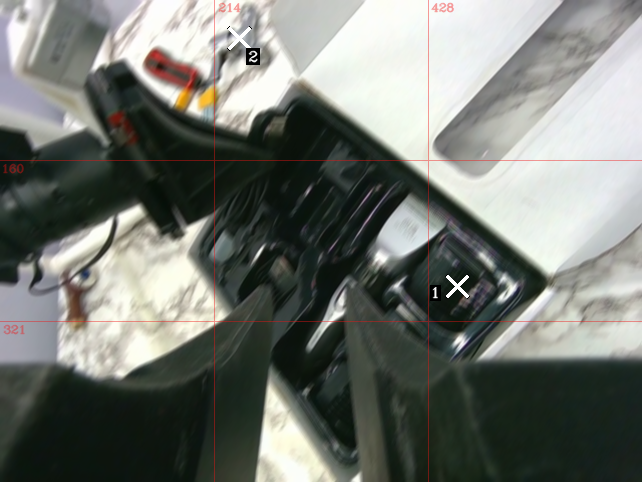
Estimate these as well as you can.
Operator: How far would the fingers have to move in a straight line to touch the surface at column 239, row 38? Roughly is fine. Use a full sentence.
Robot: From the fingertips, the distance to the surface at column 239, row 38 comes to 0.42 m.
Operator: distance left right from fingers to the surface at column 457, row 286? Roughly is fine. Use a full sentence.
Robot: The lateral move that lines the hand up with the surface at column 457, row 286 is 0.10 m right.
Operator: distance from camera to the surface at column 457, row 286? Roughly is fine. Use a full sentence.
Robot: The camera sees the surface at column 457, row 286 at a depth of 0.26 m.
